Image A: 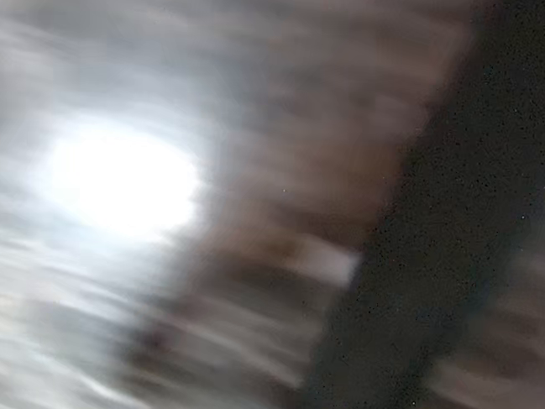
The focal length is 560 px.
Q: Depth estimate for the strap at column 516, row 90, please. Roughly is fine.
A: 67 millimeters
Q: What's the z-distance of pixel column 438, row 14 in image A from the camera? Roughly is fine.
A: 66 millimeters
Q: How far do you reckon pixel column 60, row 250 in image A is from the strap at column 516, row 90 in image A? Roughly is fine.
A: 71 millimeters
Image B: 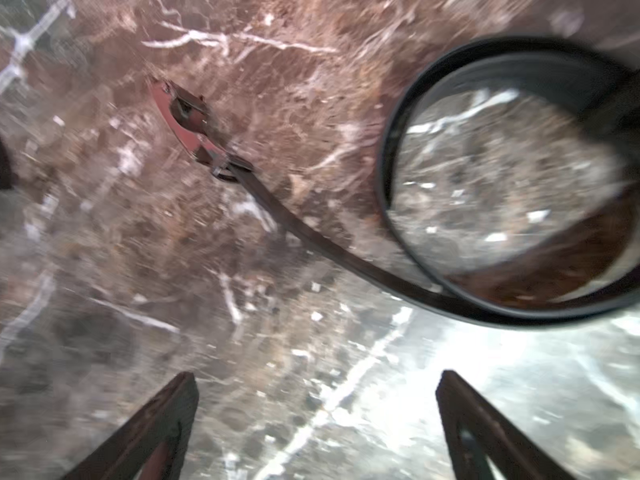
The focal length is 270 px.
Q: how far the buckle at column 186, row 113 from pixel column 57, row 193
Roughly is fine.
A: 149 millimeters
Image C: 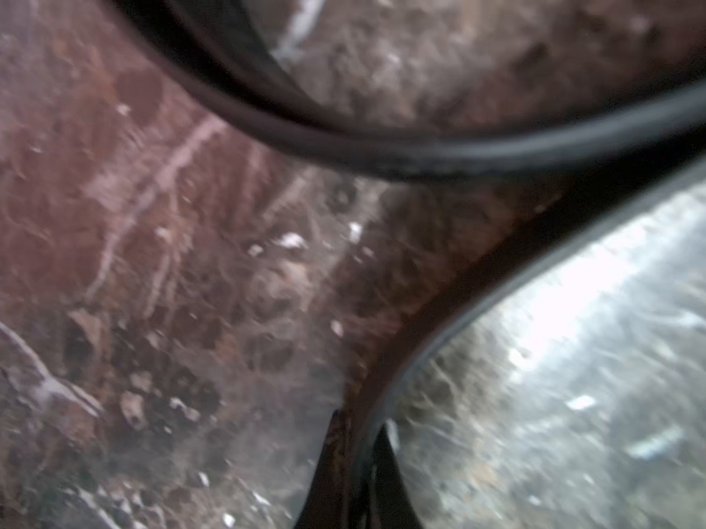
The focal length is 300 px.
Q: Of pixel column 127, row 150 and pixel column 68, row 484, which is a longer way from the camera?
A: Pixel column 68, row 484
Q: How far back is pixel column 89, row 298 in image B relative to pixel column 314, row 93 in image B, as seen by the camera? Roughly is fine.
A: 33 millimeters
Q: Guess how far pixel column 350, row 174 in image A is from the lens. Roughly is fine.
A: 77 millimeters
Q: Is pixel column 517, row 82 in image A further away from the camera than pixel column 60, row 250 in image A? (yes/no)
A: No
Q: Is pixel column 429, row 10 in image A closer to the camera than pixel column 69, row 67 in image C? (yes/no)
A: Yes
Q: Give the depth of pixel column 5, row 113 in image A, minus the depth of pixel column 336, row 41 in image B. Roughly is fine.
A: -120 millimeters
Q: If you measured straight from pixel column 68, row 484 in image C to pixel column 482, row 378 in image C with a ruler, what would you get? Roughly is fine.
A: 200 millimeters
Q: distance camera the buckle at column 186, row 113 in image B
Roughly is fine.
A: 214 millimeters
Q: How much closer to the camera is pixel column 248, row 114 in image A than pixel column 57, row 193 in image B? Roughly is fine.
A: 169 millimeters
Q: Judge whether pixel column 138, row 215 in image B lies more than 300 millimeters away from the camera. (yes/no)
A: No
